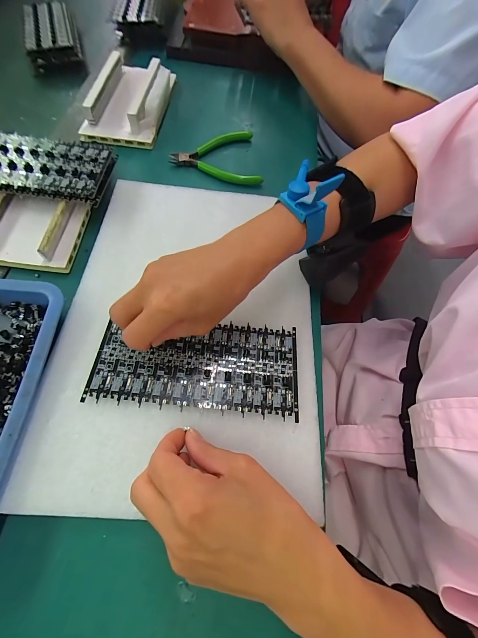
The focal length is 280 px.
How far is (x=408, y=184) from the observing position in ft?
0.759

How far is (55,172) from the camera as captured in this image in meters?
0.282

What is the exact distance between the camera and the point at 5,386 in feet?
0.695

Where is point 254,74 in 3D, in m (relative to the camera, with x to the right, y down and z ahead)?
(0.025, -0.398, 0.451)

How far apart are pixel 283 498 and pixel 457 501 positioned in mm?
97

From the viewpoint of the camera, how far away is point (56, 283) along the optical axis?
0.269 m

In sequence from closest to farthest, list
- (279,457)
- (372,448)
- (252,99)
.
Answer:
(279,457)
(372,448)
(252,99)

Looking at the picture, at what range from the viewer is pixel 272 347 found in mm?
242

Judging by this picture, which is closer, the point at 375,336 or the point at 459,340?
the point at 459,340

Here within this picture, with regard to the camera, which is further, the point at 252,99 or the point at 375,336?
the point at 252,99

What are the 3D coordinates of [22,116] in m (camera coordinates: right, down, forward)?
(-0.301, -0.281, 0.384)

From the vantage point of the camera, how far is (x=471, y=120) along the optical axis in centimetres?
19.5

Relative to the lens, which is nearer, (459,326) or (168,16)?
(459,326)

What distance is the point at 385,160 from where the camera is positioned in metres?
0.227

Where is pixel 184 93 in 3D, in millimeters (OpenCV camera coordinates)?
(-81, -338, 415)

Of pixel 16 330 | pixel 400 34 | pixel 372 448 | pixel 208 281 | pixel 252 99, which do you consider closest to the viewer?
pixel 208 281

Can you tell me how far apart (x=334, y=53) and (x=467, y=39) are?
14.9cm

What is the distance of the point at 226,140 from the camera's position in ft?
1.223

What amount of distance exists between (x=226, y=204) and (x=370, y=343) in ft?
0.857

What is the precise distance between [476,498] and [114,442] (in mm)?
220

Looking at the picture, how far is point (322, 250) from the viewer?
25.6 cm

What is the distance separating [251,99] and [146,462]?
0.501 metres

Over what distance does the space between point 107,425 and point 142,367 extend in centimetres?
4.8
